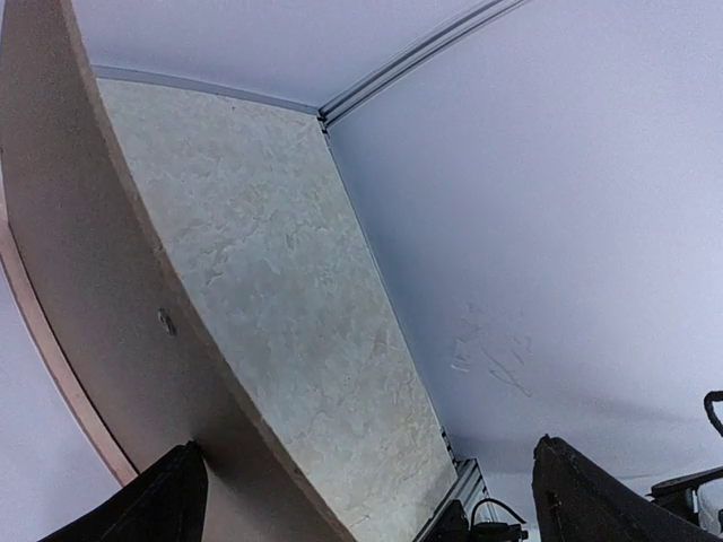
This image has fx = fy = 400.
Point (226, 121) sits 504 mm from the camera.
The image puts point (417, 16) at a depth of 549 mm.
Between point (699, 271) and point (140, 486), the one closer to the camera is point (140, 486).
